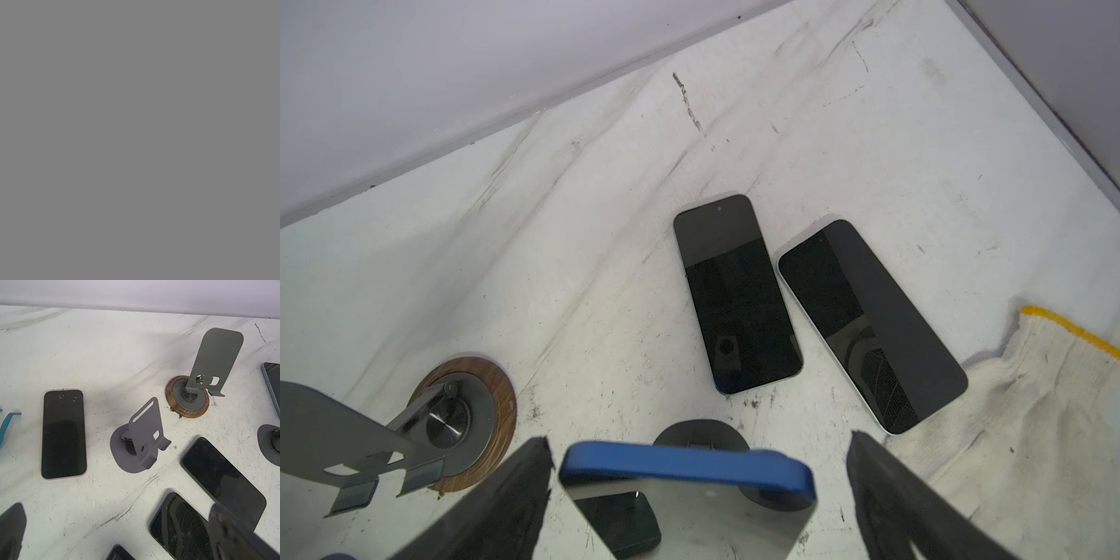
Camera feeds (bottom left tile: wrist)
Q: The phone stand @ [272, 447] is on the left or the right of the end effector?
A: For alignment with the phone stand @ [272, 447], the direction of travel is right.
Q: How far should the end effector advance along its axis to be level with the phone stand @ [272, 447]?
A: Only counting the approach direction, the phone stand @ [272, 447] is forward of the fingertip plane by 9.0 inches.
